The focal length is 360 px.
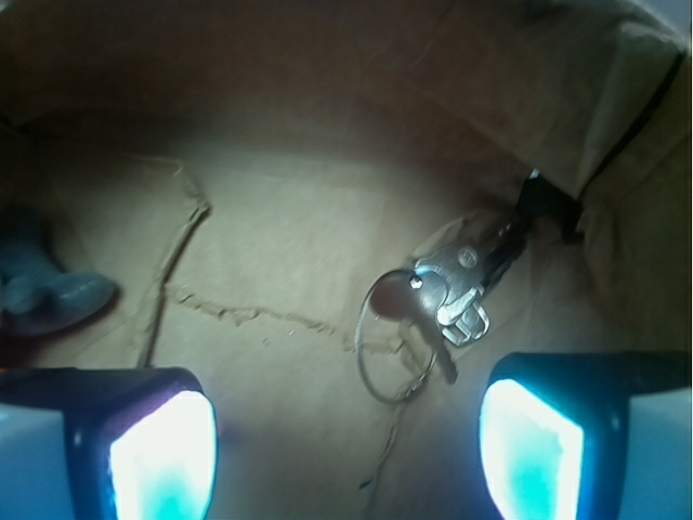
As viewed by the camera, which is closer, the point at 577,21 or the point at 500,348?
the point at 577,21

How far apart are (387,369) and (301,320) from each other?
0.134ft

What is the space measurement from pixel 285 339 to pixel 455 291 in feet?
0.236

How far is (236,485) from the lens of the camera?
13.4 cm

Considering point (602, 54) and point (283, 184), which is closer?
point (602, 54)

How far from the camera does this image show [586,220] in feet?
0.358

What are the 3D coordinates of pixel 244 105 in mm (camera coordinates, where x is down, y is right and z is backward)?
(-69, -37, -152)

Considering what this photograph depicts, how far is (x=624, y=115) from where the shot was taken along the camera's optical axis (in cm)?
6.7

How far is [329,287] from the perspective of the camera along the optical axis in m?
0.153

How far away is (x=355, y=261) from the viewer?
0.156m

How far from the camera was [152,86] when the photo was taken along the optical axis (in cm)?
14.3

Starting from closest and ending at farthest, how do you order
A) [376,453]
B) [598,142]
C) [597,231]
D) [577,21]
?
[577,21]
[598,142]
[597,231]
[376,453]

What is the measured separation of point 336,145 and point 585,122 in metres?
0.102

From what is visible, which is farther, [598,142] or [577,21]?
[598,142]

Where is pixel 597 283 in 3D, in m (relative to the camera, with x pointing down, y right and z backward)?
(0.007, 0.097, -0.124)

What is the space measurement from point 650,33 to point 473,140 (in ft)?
0.339

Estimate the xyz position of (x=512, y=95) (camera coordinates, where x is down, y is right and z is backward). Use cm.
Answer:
(-4.2, 4.6, -8.6)

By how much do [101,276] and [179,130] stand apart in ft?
0.240

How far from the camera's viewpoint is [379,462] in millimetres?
138

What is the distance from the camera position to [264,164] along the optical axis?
162 mm

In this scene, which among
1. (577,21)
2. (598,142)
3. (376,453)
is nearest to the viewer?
(577,21)

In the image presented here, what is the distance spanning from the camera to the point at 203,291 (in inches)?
5.88

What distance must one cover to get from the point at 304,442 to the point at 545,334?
0.354 feet
